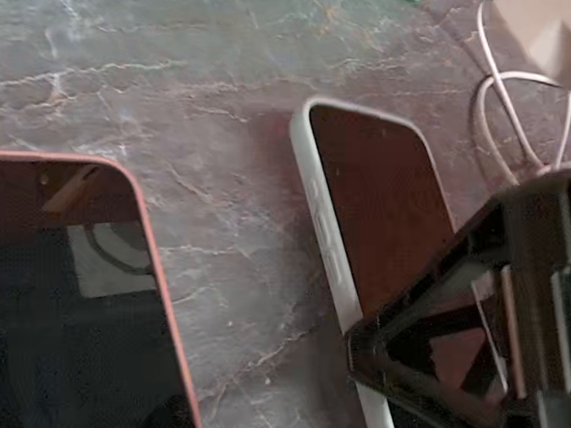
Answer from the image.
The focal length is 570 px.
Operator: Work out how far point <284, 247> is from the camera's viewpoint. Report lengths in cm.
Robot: 24.2
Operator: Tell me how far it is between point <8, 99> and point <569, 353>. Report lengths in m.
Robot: 0.194
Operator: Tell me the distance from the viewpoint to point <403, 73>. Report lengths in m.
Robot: 0.360
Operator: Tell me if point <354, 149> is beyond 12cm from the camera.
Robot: yes
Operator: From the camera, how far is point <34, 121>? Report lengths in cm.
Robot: 21.5
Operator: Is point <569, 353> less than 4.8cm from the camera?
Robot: no
